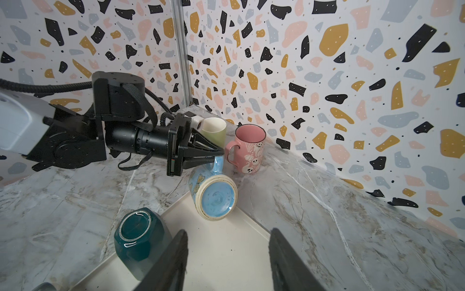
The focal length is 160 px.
1. Looking from the camera, where would a wedge on the blue mug located at (213, 194) stop it from drifting sideways into the teal mug located at (138, 239), left or right?
(A) right
(B) left
(B)
2. To start with the rightmost of the two items in the image, which should the arm pick up, the blue mug located at (213, 194) or the teal mug located at (138, 239)?
(A) the blue mug
(B) the teal mug
(A)
